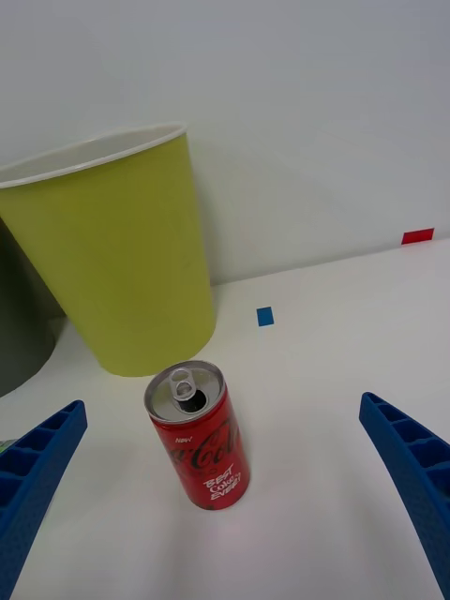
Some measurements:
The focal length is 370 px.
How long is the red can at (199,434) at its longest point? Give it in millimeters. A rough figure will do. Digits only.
112
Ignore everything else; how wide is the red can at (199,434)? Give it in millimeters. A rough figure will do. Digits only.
48
